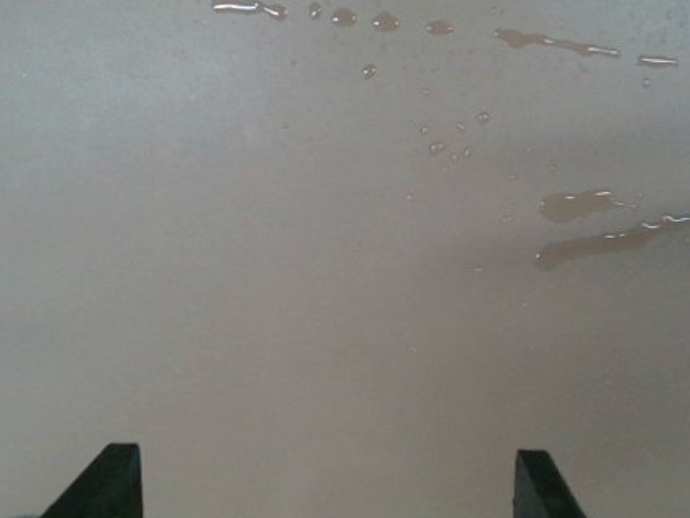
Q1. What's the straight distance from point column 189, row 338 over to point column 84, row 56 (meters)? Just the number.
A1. 0.275

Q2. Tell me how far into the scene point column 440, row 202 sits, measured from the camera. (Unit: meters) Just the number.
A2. 0.584

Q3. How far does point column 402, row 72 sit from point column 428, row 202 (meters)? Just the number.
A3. 0.119

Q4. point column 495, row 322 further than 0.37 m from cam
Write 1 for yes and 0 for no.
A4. 1

